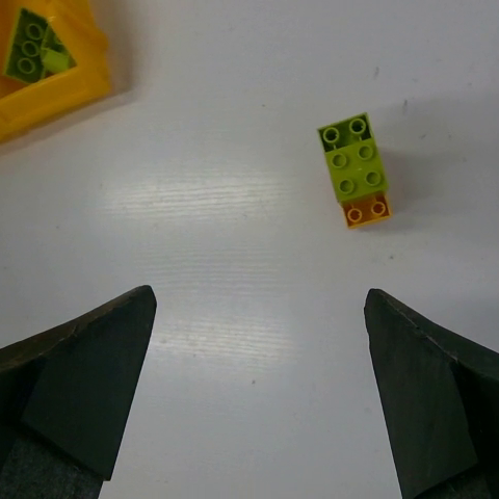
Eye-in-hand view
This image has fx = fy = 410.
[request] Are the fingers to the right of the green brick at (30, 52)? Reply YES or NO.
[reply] YES
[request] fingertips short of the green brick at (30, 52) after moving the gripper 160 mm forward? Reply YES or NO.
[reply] YES
